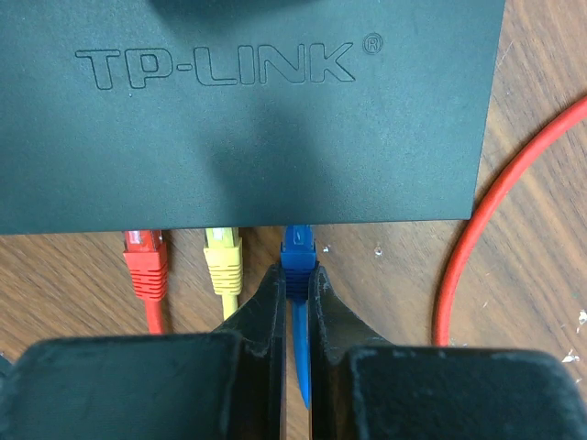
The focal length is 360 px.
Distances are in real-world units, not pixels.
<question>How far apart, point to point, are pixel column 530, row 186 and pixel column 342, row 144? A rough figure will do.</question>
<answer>9 cm</answer>
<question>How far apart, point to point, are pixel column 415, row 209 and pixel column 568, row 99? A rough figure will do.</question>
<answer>7 cm</answer>
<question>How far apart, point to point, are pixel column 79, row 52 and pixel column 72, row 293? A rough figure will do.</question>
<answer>11 cm</answer>
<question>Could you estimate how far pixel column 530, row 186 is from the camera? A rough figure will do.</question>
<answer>14 cm</answer>
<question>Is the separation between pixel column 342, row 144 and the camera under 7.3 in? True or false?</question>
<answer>true</answer>
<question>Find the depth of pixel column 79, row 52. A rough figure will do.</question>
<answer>9 cm</answer>
